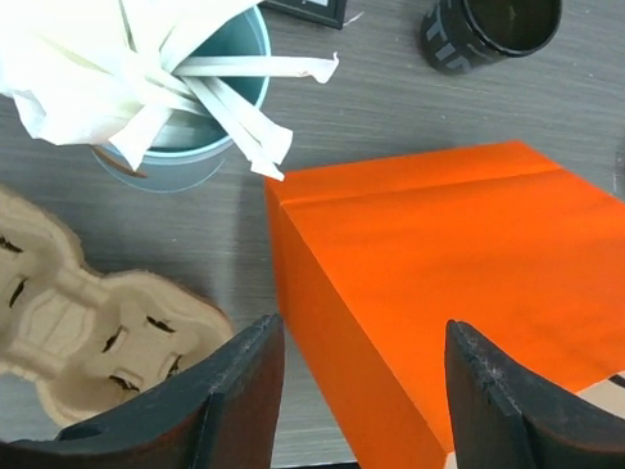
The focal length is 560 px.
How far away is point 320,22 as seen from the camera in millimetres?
451

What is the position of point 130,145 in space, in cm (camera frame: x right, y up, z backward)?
(-6.6, 3.2, -21.3)

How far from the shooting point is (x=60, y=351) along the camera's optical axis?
0.344 m

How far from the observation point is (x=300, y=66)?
0.861 feet

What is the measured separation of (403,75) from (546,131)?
6.20 inches

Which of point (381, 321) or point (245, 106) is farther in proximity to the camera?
point (245, 106)

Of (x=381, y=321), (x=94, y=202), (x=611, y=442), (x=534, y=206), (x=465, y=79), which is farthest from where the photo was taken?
(x=465, y=79)

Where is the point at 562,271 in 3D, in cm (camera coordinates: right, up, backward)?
(11.6, -1.7, -24.4)

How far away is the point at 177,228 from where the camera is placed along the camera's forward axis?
434mm

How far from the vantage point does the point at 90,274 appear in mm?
348

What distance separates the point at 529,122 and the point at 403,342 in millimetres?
389

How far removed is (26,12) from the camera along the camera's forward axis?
0.216 meters

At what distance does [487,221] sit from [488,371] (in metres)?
0.203

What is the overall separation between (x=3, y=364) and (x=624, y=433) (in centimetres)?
34.7

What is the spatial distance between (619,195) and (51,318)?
523 mm

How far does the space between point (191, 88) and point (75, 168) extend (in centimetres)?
13.3

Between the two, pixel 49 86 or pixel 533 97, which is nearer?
pixel 49 86

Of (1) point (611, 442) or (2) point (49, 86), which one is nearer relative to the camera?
(1) point (611, 442)

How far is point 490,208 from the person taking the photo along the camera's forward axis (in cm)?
30.0

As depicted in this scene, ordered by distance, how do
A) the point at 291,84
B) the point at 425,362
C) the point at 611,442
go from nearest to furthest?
1. the point at 611,442
2. the point at 425,362
3. the point at 291,84

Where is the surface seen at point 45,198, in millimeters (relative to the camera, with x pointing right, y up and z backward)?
(-186, 25, -412)

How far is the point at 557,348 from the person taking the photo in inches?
7.82

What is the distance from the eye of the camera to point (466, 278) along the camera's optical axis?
24.3 cm
